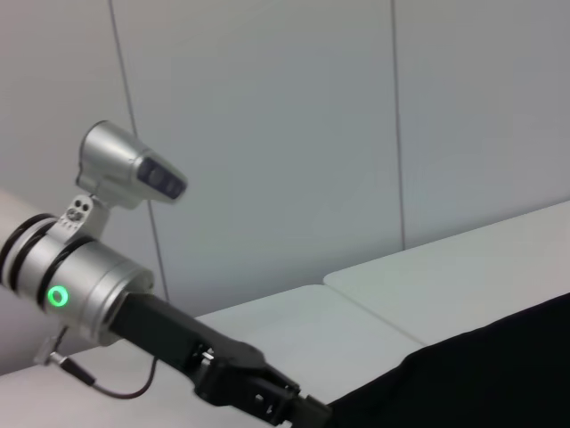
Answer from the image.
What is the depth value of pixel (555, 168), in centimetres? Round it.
100 cm.
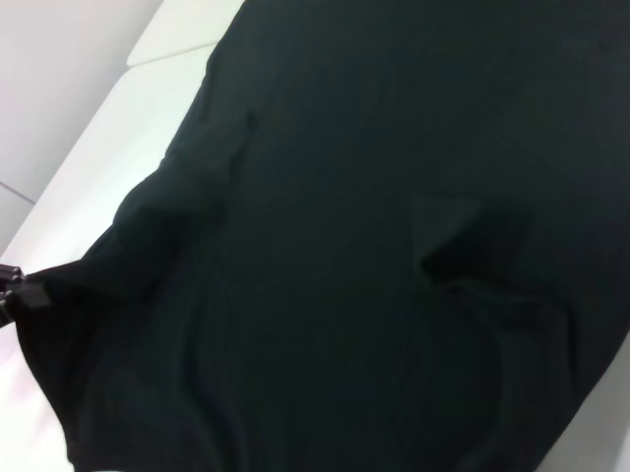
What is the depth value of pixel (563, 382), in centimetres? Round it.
25 cm.
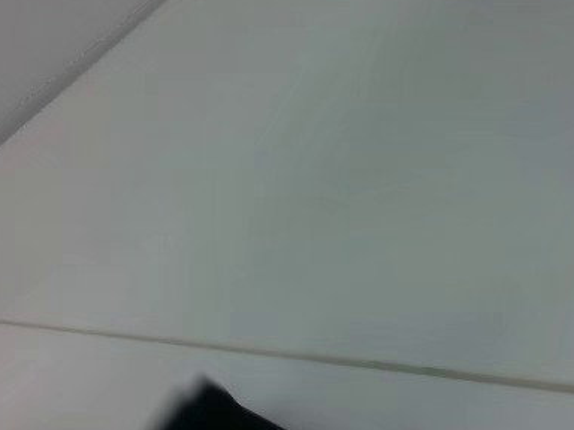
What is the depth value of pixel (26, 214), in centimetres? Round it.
79 cm.
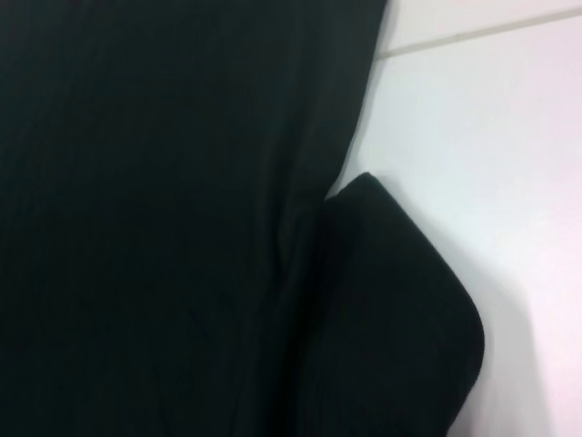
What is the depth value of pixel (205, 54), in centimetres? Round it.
39 cm.
